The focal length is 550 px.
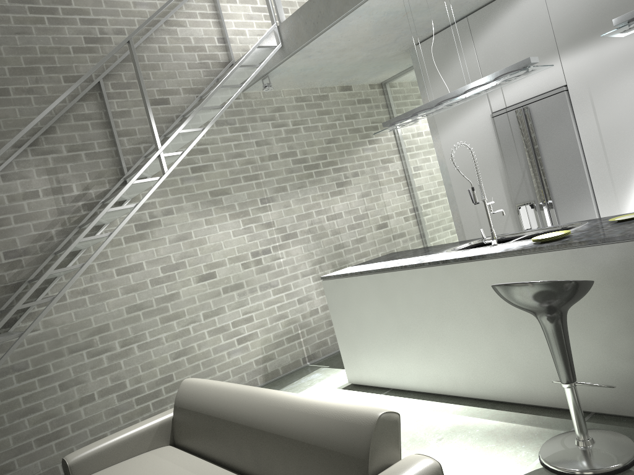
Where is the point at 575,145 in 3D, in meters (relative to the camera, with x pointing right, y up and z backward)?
(2.20, 0.78, -4.67)

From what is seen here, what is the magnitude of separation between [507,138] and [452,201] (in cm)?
94

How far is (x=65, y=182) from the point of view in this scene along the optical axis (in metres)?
4.68

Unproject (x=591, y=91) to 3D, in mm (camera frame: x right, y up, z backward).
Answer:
(2256, 1198, -4511)

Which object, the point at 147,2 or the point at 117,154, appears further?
the point at 147,2

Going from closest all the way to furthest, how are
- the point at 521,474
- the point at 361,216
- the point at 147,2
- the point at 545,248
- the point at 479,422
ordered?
the point at 521,474 → the point at 545,248 → the point at 479,422 → the point at 147,2 → the point at 361,216

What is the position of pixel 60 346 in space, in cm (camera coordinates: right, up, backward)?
(-209, -89, -448)

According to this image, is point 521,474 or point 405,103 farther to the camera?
point 405,103

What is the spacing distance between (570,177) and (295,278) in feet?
9.37

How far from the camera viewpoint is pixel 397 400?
13.4ft

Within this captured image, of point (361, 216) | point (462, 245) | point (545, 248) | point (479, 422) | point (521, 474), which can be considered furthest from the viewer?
point (361, 216)

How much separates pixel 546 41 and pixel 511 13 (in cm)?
43

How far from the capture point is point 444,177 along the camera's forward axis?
585cm

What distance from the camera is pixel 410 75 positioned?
6.73 m

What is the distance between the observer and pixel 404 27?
513 centimetres

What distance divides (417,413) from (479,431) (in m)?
0.59

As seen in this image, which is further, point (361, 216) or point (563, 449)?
point (361, 216)

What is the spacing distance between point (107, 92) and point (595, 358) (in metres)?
4.44

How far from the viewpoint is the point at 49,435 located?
4.35 meters

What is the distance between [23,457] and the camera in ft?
13.9

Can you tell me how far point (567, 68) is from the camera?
462 centimetres

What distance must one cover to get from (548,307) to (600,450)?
733 millimetres

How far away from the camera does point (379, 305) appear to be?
4241 millimetres
